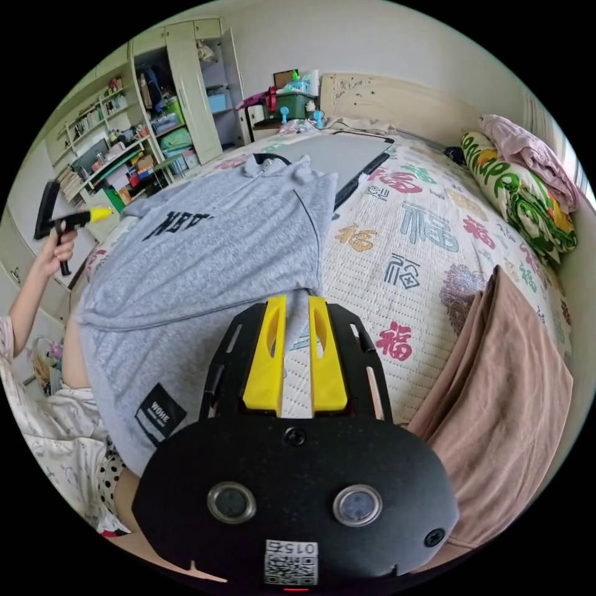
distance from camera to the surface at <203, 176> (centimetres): 60
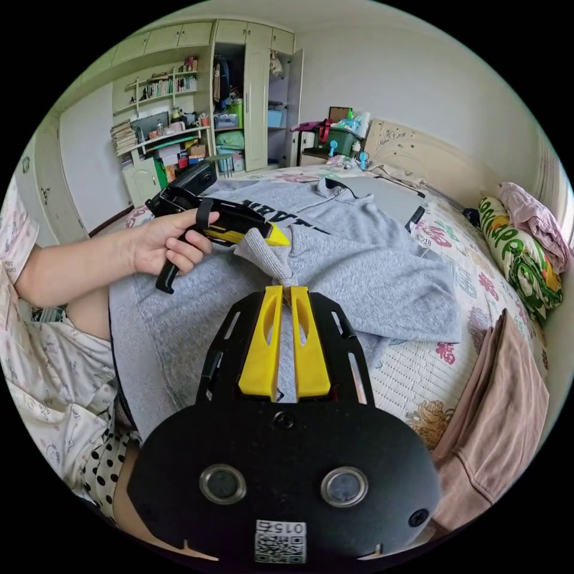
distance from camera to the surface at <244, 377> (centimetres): 6
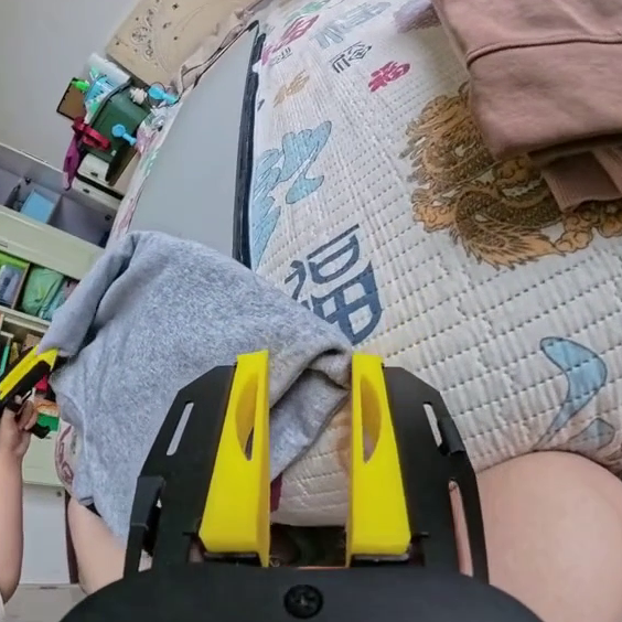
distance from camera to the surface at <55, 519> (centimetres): 185
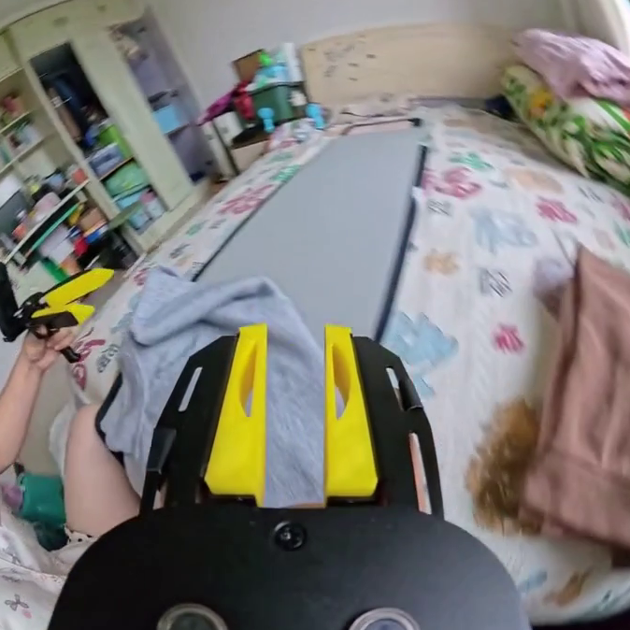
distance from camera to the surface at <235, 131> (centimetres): 188
